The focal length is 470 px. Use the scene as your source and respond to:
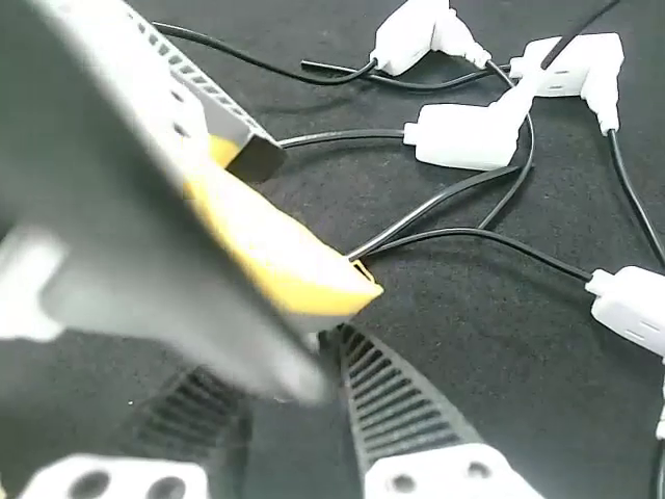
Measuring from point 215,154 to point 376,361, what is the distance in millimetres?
66

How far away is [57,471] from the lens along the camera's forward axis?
0.071 m

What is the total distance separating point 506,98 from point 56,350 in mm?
235

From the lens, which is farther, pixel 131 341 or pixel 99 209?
pixel 131 341

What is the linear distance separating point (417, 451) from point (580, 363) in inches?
6.01

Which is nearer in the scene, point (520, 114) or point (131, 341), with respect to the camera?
point (131, 341)

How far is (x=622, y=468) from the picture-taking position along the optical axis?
0.182 meters

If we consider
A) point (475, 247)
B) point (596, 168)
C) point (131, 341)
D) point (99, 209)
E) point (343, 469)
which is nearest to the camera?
point (99, 209)

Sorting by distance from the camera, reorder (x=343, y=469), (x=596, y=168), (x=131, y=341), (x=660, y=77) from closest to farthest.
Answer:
(x=343, y=469)
(x=131, y=341)
(x=596, y=168)
(x=660, y=77)

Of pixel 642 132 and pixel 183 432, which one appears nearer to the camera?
pixel 183 432

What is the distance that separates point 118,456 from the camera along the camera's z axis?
75 millimetres

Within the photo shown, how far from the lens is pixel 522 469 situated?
7.18 inches

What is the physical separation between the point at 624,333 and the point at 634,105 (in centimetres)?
13.9

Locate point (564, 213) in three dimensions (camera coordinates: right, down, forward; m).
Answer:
(0.117, -0.014, 0.234)

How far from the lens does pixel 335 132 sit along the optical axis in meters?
0.255

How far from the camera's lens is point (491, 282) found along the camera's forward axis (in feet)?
0.713

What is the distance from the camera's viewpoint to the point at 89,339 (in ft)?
0.667

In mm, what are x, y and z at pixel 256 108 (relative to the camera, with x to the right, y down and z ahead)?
(-39, -74, 263)

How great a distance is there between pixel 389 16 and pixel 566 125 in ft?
0.416

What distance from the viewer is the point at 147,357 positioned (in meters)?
0.200

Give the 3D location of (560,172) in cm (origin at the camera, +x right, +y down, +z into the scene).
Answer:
(12.1, -3.6, 24.5)

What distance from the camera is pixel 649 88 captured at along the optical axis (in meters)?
0.272

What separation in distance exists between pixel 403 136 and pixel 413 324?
0.104 meters
